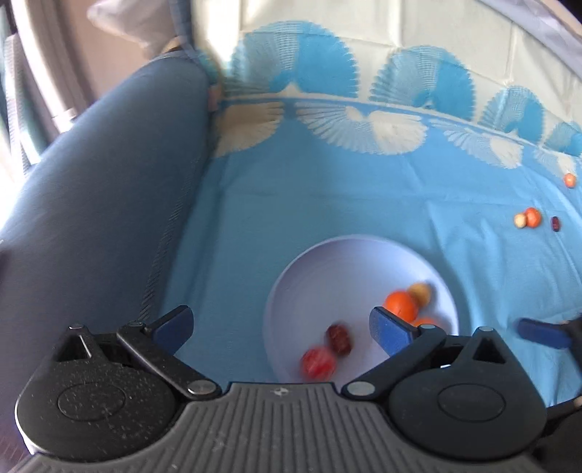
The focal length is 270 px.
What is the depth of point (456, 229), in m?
0.33
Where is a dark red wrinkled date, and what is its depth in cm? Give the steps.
Pixel: (338, 336)
Edge pixels: (328, 343), (350, 336)
Size in the image = sqrt((350 - 328)^2 + (343 - 336)^2) = 23 px
Real size ≈ 2.1 cm
Depth = focal length * real size / size in the image = 270 * 2.1 / 23 = 24.7 cm
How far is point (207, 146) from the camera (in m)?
0.43
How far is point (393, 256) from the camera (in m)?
0.28
